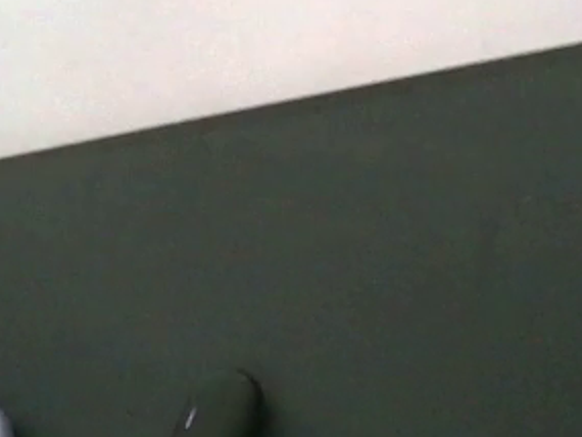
Compute the depth of pixel (274,421) in camera coordinates.
a. 21.8 cm b. 81.3 cm c. 42.1 cm
Answer:
c. 42.1 cm
Pixel (70,407) and pixel (503,435): which of them is farther from the lens?
a. pixel (70,407) b. pixel (503,435)
Answer:
a. pixel (70,407)
Along the viewing direction, how far away is pixel (113,356)?
a. 26.3 cm b. 95.1 cm c. 50.0 cm
Answer:
c. 50.0 cm
Between pixel (17,272) and pixel (393,331), which is at greater depth?
a. pixel (393,331) b. pixel (17,272)
Answer:
b. pixel (17,272)
Tell me how far into the scene pixel (397,237) sits, measured from the camera.
a. 13.6 cm b. 47.1 cm c. 7.3 cm d. 25.3 cm
Answer:
b. 47.1 cm
